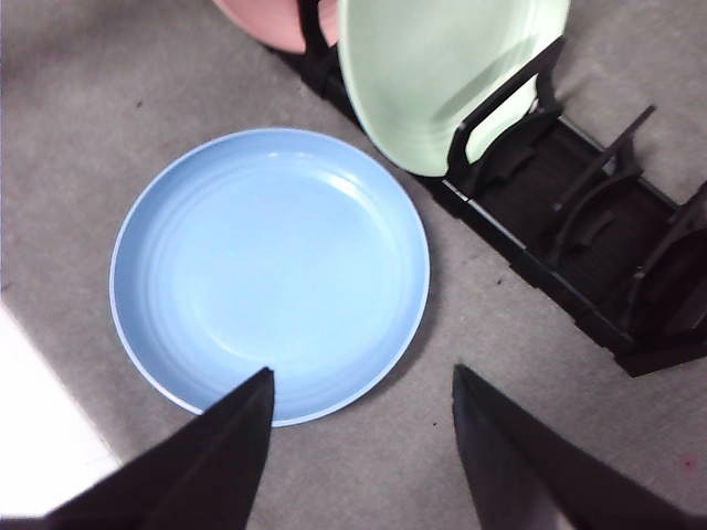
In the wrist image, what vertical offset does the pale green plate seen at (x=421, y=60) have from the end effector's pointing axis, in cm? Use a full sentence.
Looking through the wrist camera, the vertical separation between the gripper's forward line and the pale green plate seen at (x=421, y=60) is 7.8 centimetres up.
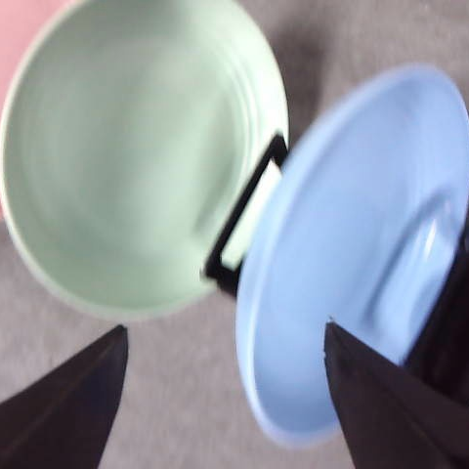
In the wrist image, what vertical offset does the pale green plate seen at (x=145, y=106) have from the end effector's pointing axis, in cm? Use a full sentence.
Looking through the wrist camera, the vertical separation between the gripper's forward line and the pale green plate is 4.6 centimetres up.
